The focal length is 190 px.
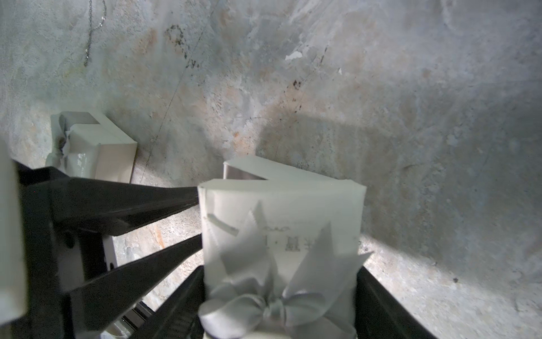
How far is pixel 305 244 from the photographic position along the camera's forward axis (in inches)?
2.81

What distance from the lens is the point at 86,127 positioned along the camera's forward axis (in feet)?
0.563

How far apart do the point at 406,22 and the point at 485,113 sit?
59 mm

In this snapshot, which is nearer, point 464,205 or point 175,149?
point 464,205

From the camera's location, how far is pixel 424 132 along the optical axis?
10.5 centimetres

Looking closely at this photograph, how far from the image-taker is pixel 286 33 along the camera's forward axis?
0.125m

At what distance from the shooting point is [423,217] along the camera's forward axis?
11.0cm

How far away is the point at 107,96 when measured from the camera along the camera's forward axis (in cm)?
20.4

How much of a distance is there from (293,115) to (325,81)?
0.090ft

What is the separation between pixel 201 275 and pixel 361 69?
0.133 metres

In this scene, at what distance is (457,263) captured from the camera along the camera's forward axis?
107mm

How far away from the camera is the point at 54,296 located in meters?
0.079

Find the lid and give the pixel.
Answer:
(281, 205)

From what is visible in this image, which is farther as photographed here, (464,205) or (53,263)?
(464,205)

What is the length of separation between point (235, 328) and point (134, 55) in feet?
0.735

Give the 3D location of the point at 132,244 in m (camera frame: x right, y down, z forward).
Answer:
(-0.169, 0.085, 0.224)

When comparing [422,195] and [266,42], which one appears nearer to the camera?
[422,195]

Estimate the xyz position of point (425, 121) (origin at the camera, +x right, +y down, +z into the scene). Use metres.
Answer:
(0.082, -0.024, 0.104)
